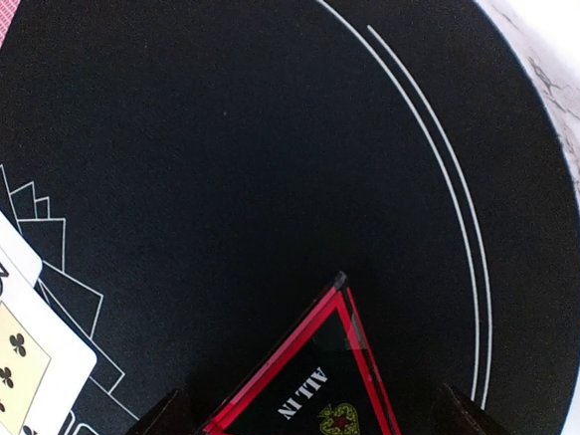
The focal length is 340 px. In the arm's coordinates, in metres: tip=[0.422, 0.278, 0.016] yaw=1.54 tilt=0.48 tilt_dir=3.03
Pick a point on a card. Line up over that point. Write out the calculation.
Card: pixel (47, 363)
Spot straight below the gripper: (313, 410)
Gap right in the image ≈ -0.095 m
Gap up in the image ≈ 0.007 m
Image right, in the arm's axes = (cos(yaw), sin(yaw)) = (cos(1.54), sin(1.54)) = (0.031, 1.000)
Image up, in the arm's axes = (-sin(yaw), cos(yaw)) = (-1.000, 0.031)
Move = gap right × image right + gap up × image up = -0.095 × (0.031, 1.000) + 0.007 × (-1.000, 0.031) = (-0.010, -0.095) m
New position = tip + move = (0.422, 0.278) + (-0.010, -0.095) = (0.412, 0.183) m
Distance to move = √((-0.010)² + (-0.095)²) = 0.096 m
Lined up to begin with (within 0.02 m)? 0.096 ≥ 0.02, so no
